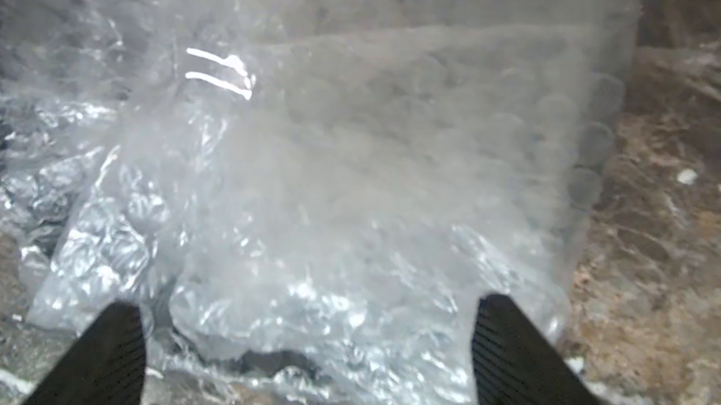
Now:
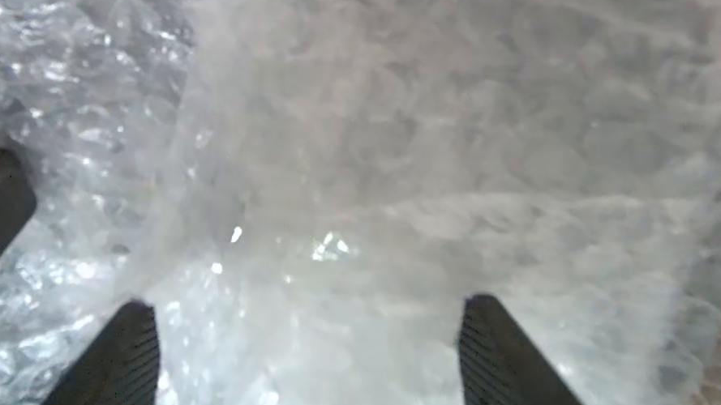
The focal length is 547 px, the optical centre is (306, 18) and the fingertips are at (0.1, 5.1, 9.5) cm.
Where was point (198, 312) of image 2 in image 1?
[185, 138]
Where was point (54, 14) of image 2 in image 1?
out of view
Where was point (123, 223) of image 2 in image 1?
[124, 71]
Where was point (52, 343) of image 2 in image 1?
[68, 170]
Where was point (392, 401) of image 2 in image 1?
[348, 213]
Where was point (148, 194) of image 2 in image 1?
[144, 42]
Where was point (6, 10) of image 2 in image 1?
out of view
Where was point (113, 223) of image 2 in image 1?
[115, 72]
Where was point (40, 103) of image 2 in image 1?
out of view
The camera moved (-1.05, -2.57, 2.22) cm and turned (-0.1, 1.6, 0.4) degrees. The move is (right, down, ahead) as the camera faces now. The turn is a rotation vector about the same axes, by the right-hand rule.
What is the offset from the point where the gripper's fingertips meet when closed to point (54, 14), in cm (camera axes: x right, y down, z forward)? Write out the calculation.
In image 1: out of view, so can't triangulate
Depth by eye ≈ 10.1 cm
Right of the camera = (x − centre x) × depth ÷ focal length = (54 − 306) × 10.1 ÷ 547 = -4.7 cm
Down from the camera = (y − centre y) × depth ÷ focal length = (14 − 18) × 10.1 ÷ 547 = -0.1 cm
From the fingertips = (right, down, depth) − fingertips = (-4.7, -0.1, 10.1) − (0.1, 5.1, 9.5) = (-4.8, -5.2, 0.6) cm
Would the fingertips close on that exact spot? no
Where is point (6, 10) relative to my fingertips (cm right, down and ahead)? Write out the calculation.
In image 1: out of view, so can't triangulate
Depth by eye ≈ 10.0 cm
Right of the camera = (x − centre x) × depth ÷ focal length = (6 − 306) × 10.0 ÷ 547 = -5.5 cm
Down from the camera = (y − centre y) × depth ÷ focal length = (10 − 18) × 10.0 ÷ 547 = -0.1 cm
From the fingertips = (right, down, depth) − fingertips = (-5.5, -0.1, 10.0) − (0.1, 5.1, 9.5) = (-5.6, -5.2, 0.5) cm
Would the fingertips close on that exact spot? no
